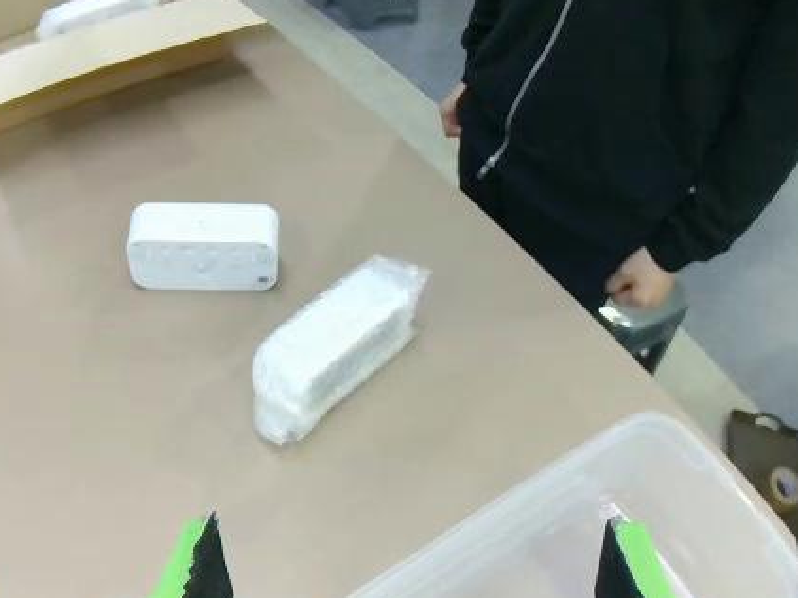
If I crop a thin strip at a time from the right side, which of the wrapped clock at (x=331, y=349) or the unwrapped clock at (x=201, y=245) stays in the picture longer?
the unwrapped clock

A vertical line starts at the photo's centre and slides sideways. To cross the unwrapped clock at (x=201, y=245) before reaching a side edge, which way should it slide, right or left?
left

To set a cup down as far from the bin at (x=715, y=513) as possible, which side of the image should it go on, right or left?
left

Rotating the picture 90 degrees counterclockwise, which would sit farther right, the wrapped clock at (x=331, y=349) or the unwrapped clock at (x=201, y=245)?
the wrapped clock

